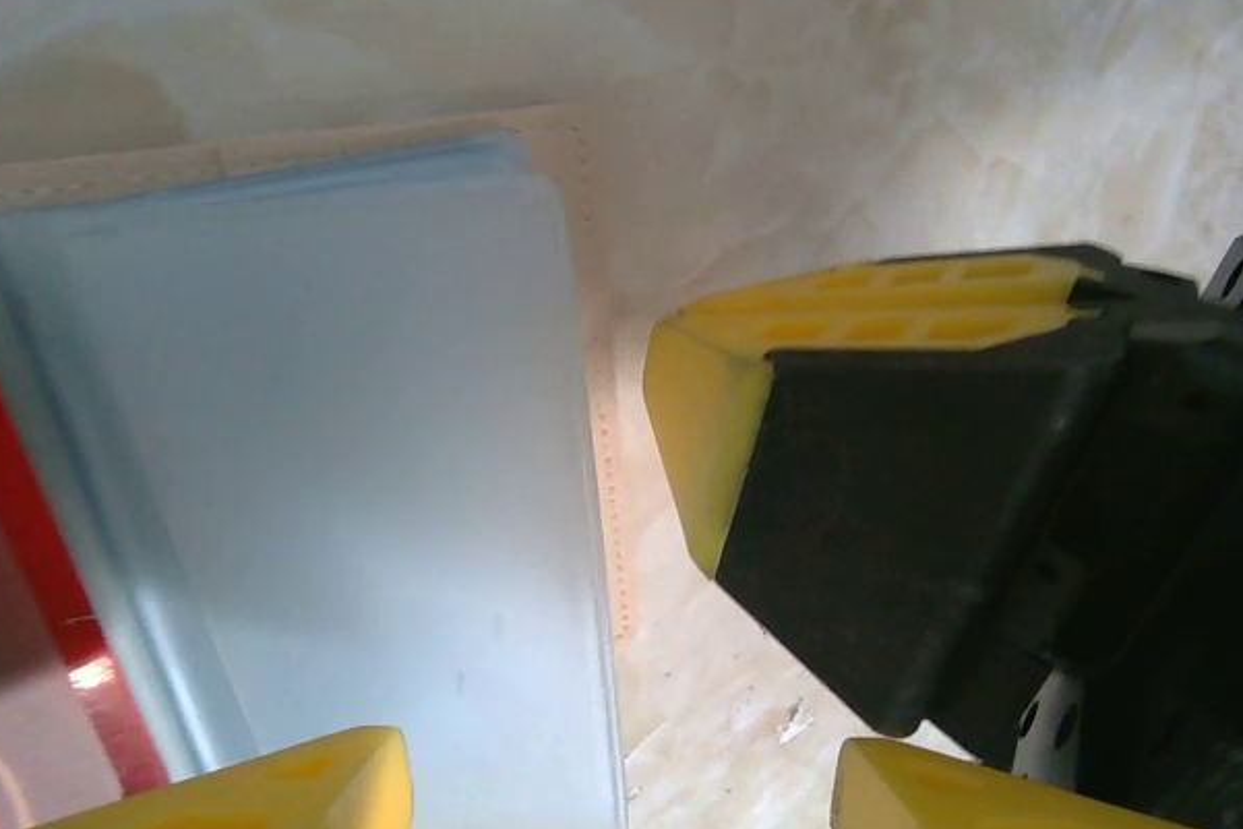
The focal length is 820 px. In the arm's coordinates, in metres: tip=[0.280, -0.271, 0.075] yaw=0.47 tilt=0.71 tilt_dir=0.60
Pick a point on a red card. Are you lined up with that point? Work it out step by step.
Red card: at (21, 594)
Spot straight below the gripper: (411, 598)
Offset right in the picture ≈ -0.050 m
Offset up in the picture ≈ 0.017 m
Picture right, in the arm's axes = (cos(yaw), sin(yaw)) = (cos(0.47), sin(0.47)) = (0.892, 0.453)
Picture up, in the arm's axes = (-sin(yaw), cos(yaw)) = (-0.453, 0.892)
Move = offset right · picture right + offset up · picture up = -0.050 · (0.892, 0.453) + 0.017 · (-0.453, 0.892) = (-0.052, -0.007) m
Goal = tip + move = (0.280, -0.271) + (-0.052, -0.007) = (0.228, -0.278) m
Length of the move = √((-0.052)² + (-0.007)²) = 0.052 m
Lined up (within 0.02 m)? 0.052 ≥ 0.02, so no
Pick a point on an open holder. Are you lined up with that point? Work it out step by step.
Open holder: at (342, 490)
Spot straight below the gripper: (411, 598)
Offset right in the picture ≈ -0.010 m
Offset up in the picture ≈ 0.021 m
Picture right, in the arm's axes = (cos(yaw), sin(yaw)) = (cos(0.47), sin(0.47)) = (0.892, 0.453)
Picture up, in the arm's axes = (-sin(yaw), cos(yaw)) = (-0.453, 0.892)
Move = offset right · picture right + offset up · picture up = -0.010 · (0.892, 0.453) + 0.021 · (-0.453, 0.892) = (-0.018, 0.014) m
Goal = tip + move = (0.280, -0.271) + (-0.018, 0.014) = (0.262, -0.257) m
Length of the move = √((-0.018)² + 0.014²) = 0.023 m
Lined up (within 0.02 m)? 0.023 ≥ 0.02, so no
